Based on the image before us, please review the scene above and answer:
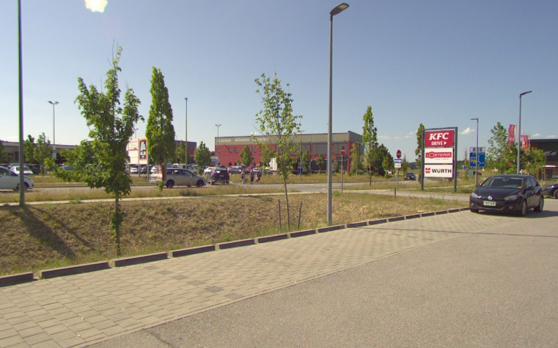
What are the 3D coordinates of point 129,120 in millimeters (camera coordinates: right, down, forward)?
(-4016, -1382, 10406)

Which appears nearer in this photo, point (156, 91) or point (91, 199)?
point (91, 199)

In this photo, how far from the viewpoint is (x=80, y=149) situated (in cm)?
1089

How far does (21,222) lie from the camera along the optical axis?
1179 centimetres

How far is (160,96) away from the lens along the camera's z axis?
21.3 meters

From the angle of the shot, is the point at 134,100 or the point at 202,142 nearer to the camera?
the point at 134,100

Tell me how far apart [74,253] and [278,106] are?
9.01 metres

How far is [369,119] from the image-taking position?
3590 centimetres

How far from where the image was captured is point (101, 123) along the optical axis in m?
10.1

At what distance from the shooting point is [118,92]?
10.9m

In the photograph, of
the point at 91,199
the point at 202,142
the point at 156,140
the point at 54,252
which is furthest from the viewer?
the point at 202,142

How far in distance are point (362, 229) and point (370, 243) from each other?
2.17 m

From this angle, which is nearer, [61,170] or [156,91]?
[61,170]

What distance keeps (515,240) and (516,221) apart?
4.78 m

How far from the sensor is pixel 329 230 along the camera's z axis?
10.6 meters

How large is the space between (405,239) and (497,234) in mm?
2862

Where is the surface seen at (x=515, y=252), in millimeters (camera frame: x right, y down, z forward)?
(4440, 1433, 8029)

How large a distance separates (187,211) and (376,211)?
791 cm

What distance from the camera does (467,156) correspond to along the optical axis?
206 ft

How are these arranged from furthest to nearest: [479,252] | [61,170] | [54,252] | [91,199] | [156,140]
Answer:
[156,140] > [91,199] > [54,252] > [61,170] > [479,252]

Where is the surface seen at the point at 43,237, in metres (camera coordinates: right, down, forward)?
(-7.29, 1.90, 11.69)

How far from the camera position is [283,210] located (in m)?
18.9

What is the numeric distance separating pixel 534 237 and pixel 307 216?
9.97m
